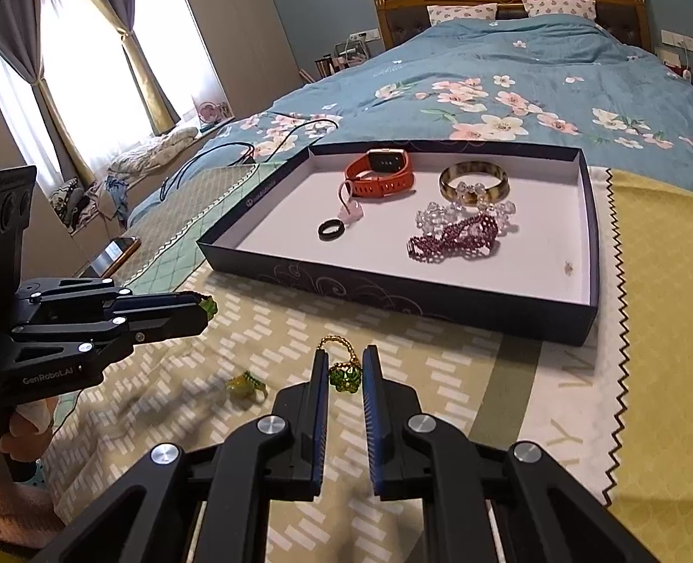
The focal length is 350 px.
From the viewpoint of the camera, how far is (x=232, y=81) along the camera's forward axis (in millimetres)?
2172

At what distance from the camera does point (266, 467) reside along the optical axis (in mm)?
70

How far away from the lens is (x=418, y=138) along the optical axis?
52.4 centimetres

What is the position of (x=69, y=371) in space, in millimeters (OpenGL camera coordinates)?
(-121, -40, -110)

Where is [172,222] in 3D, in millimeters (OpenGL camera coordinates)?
(-237, 81, -424)

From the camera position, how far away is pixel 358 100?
95.7 centimetres

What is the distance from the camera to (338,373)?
13.3cm

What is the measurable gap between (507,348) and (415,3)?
7.834 ft

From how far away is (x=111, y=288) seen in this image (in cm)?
18.0

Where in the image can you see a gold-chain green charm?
(343,373)

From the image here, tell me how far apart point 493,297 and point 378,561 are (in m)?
0.134

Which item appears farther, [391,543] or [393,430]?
[391,543]

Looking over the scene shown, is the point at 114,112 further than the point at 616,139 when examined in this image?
Yes

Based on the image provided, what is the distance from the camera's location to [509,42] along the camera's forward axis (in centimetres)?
119.8

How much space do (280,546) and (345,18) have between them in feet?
9.417

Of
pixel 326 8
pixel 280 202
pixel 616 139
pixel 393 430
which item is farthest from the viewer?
pixel 326 8

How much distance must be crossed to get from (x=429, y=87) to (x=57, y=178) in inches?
90.20

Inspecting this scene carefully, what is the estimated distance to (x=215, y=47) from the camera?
195.1cm
